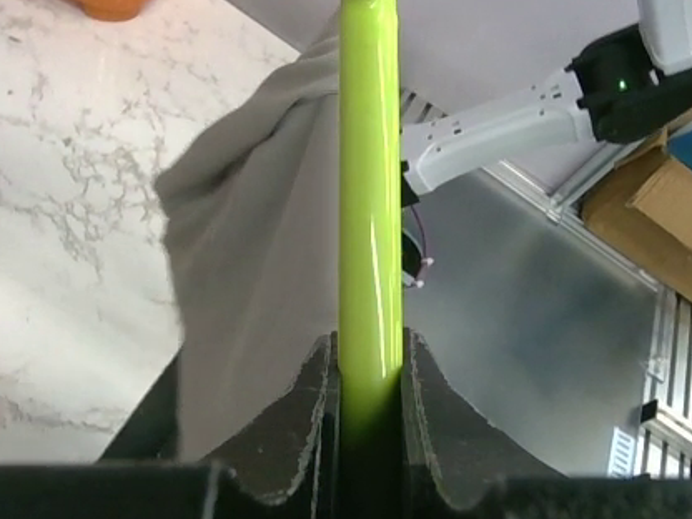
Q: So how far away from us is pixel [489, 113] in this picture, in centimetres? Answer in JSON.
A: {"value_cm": 65.7}
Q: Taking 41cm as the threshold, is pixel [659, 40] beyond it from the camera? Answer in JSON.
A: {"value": true}
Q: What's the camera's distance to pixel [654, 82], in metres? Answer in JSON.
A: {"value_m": 0.581}
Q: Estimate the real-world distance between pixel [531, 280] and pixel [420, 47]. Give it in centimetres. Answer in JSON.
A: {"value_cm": 37.4}
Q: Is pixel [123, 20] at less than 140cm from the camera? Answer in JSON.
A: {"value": true}
